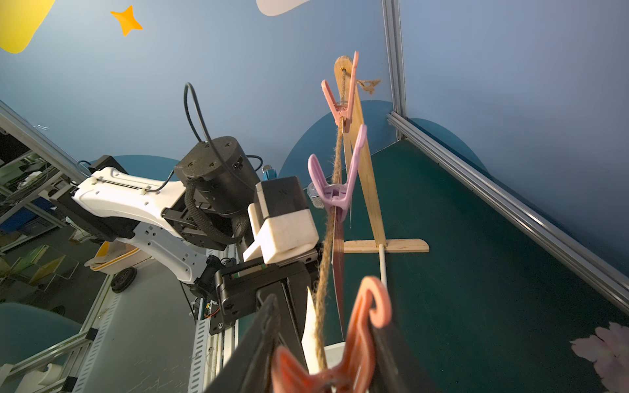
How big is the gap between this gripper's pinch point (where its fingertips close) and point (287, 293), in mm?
94

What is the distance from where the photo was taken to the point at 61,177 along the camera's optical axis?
59.1cm

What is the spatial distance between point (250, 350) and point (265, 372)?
0.01 meters

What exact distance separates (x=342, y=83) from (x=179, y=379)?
0.73 m

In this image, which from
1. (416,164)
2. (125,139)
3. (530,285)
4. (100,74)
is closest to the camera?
(530,285)

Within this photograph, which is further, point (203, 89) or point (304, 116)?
point (304, 116)

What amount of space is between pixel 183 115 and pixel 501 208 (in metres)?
0.84

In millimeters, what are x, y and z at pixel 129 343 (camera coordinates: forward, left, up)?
(657, 555, -445)

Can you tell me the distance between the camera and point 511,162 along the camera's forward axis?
1.594 feet

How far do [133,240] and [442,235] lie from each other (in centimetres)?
69.9

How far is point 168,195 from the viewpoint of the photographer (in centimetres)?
29.6

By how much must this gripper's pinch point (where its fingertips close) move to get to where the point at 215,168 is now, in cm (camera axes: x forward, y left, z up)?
(11.5, 9.5, 6.5)

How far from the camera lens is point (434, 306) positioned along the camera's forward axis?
47.3 cm

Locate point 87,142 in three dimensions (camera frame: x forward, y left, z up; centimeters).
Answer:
(60.1, 62.4, 10.5)

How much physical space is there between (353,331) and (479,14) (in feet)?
1.88

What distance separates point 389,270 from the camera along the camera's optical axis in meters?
0.55

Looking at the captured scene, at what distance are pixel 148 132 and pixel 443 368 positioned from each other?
0.88 m

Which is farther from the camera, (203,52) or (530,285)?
(203,52)

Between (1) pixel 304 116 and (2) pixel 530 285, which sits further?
(1) pixel 304 116

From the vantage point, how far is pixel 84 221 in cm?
37.6

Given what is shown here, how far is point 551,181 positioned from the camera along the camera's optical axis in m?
0.42

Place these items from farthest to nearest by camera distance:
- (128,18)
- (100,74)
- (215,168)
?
1. (100,74)
2. (128,18)
3. (215,168)

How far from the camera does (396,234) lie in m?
0.60

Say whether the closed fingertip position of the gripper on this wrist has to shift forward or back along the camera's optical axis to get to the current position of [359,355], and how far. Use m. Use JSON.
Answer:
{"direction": "back", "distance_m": 0.019}

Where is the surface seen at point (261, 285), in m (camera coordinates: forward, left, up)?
(0.177, 0.043, -0.075)

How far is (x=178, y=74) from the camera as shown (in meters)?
0.57

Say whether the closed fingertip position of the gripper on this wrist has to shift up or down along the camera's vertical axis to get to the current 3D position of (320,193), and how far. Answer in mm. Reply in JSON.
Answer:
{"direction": "up", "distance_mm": 45}
